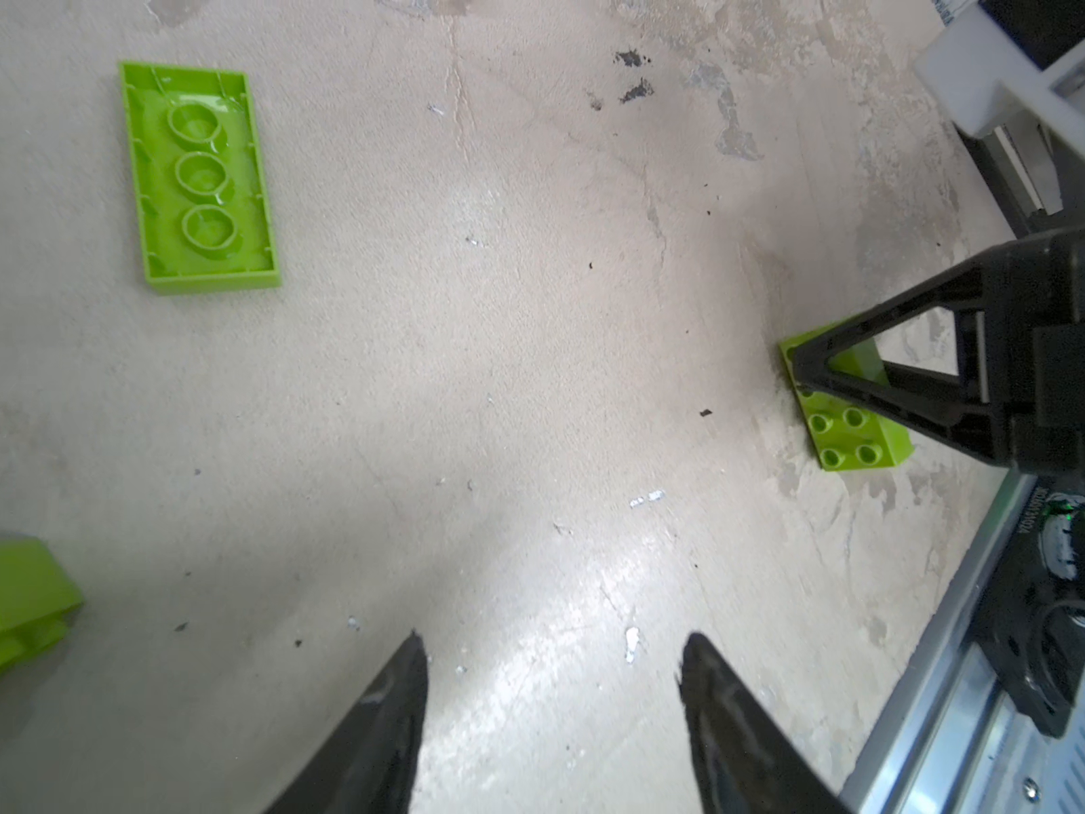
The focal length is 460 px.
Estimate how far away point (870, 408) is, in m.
0.187
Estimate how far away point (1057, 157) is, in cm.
32.7
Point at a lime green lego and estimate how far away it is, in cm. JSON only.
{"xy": [193, 137], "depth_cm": 13.7}
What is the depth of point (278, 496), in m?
0.136
